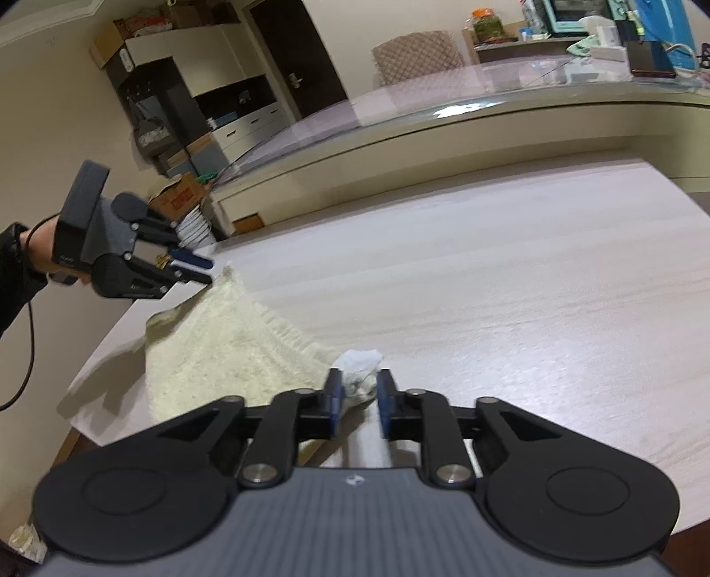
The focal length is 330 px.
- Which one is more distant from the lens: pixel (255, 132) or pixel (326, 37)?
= pixel (255, 132)
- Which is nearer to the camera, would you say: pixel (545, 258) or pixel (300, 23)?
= pixel (545, 258)
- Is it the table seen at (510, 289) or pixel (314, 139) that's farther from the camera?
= pixel (314, 139)
